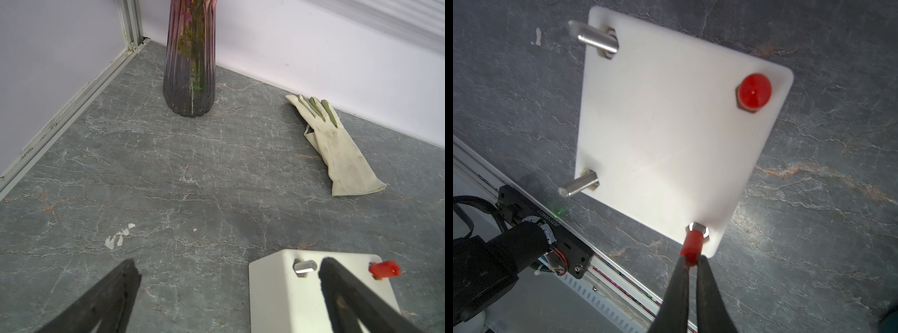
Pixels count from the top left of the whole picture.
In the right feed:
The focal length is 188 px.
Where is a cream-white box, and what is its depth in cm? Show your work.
Location: (667, 129)
Edge pixels: (616, 211), (695, 37)
Size in the image = √((695 - 616)² + (211 - 37)²) = 191 px
Real size ≈ 10.8 cm
Depth = focal length · real size / size in the image = 188 · 10.8 / 191 = 10.6 cm
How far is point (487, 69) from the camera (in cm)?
27.2
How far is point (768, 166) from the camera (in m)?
0.200
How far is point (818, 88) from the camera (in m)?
0.169
